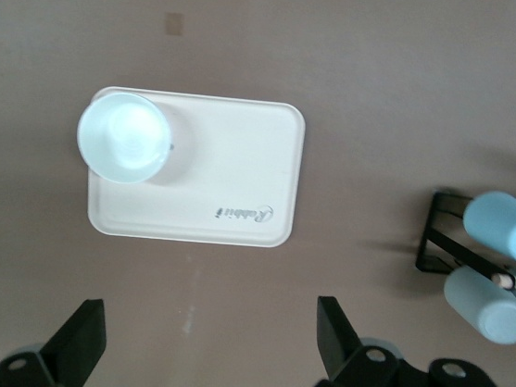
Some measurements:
Q1. Ignore everything else; how wide is the white bowl in cm? Just the number.
A1. 12.0

